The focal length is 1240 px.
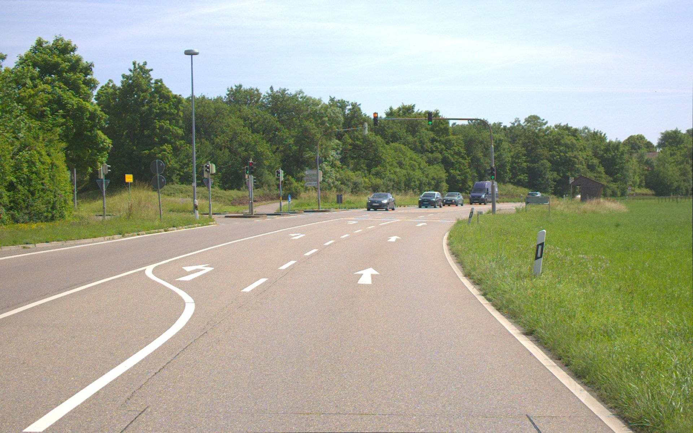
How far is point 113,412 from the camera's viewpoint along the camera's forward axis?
8624mm

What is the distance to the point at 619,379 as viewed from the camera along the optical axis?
9544 millimetres

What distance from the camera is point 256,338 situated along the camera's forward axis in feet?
43.3

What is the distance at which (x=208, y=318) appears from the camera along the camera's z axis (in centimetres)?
1521

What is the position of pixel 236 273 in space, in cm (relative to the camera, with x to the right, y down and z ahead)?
(-208, 118, 2383)

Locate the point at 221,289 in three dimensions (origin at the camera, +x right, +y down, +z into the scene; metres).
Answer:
(-1.97, 1.23, 19.88)

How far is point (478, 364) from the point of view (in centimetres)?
1138

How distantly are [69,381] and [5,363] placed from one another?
1.21 m

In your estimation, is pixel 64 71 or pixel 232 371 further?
pixel 64 71

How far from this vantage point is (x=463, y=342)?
43.0ft

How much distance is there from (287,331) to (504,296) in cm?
508

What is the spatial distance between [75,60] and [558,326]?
5638cm

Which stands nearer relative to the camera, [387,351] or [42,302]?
[387,351]

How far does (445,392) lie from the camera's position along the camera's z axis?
980 centimetres

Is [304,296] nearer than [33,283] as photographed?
Yes

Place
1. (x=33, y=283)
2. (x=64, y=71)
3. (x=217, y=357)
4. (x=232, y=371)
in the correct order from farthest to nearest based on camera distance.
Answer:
(x=64, y=71) → (x=33, y=283) → (x=217, y=357) → (x=232, y=371)

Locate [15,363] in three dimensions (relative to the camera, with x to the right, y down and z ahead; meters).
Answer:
(-2.92, 1.34, 10.99)

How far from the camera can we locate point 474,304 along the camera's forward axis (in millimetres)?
18022

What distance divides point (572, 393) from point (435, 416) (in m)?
1.65

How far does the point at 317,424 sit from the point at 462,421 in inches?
40.4

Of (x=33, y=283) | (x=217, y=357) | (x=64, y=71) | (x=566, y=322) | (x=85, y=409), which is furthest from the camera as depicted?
(x=64, y=71)

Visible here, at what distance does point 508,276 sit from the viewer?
21.0 m

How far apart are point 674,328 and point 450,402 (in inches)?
171
